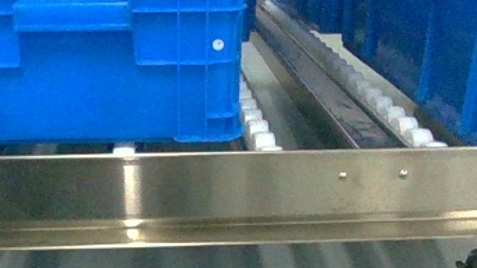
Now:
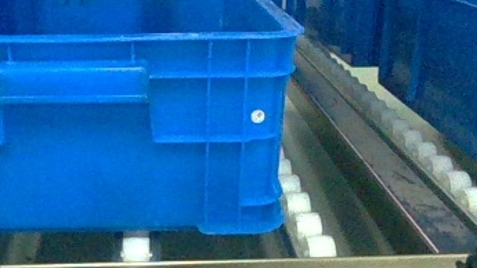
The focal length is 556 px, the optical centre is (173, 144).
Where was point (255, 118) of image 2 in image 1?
[215, 45]
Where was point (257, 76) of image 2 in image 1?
[216, 11]
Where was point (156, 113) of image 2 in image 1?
[138, 41]
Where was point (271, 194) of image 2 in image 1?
[231, 110]
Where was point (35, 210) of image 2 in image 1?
[43, 123]
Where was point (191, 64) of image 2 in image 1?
[164, 0]
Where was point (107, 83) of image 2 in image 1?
[99, 14]
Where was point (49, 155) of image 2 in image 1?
[54, 76]
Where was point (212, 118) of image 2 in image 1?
[181, 44]
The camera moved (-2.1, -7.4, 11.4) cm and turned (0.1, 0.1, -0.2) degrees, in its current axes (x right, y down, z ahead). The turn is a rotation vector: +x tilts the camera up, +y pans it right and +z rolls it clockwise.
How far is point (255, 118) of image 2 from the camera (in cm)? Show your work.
In image 1: (215, 45)
Lens distortion: small
Corrected for the turn = (215, 45) rotated by (-0.1, -0.1, 0.2) degrees = (214, 46)
Disparity in y = 46 - 118 = -72 px
Pixels from centre = 46 - 144 = -98 px
Depth = (focal length * move down - pixels from centre * move ahead) / disparity = (556 * (-7.4) - (-98) * 11.4) / (-72) = (-4114.4 - (-1117.2)) / (-72) = -2997.2 / (-72) = 41.6 cm
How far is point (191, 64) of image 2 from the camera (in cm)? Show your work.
In image 1: (164, 0)
Lens distortion: small
Corrected for the turn = (164, 0) rotated by (-0.1, -0.1, 0.2) degrees = (164, 1)
Disparity in y = 1 - 64 = -63 px
Pixels from centre = 1 - 144 = -143 px
Depth = (focal length * move down - pixels from centre * move ahead) / disparity = (556 * (-7.4) - (-143) * 11.4) / (-63) = (-4114.4 - (-1630.2)) / (-63) = -2484.2 / (-63) = 39.4 cm
